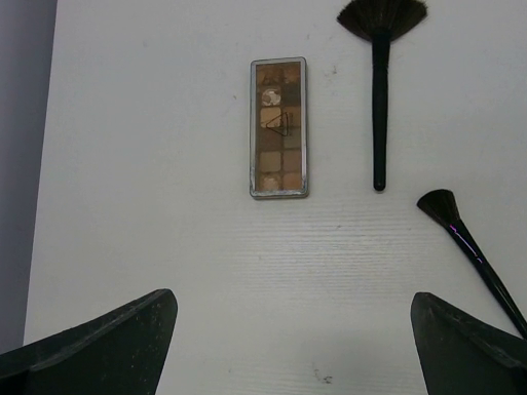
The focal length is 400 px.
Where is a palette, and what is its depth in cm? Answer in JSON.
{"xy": [278, 115], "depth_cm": 36.5}
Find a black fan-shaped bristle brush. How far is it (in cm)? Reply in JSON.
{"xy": [379, 21], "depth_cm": 36.5}
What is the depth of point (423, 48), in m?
0.36
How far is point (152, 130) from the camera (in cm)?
38.4
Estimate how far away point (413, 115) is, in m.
0.35
